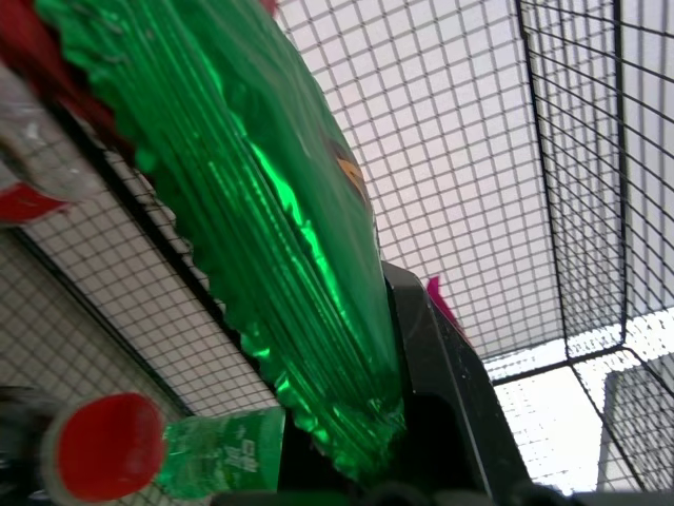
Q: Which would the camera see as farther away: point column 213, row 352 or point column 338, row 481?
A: Point column 213, row 352 is further.
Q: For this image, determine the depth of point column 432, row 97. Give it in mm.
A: Roughly 370 mm.
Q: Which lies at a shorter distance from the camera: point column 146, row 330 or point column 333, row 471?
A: Point column 333, row 471 is closer.
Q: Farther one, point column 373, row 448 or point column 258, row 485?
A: Probably point column 258, row 485.
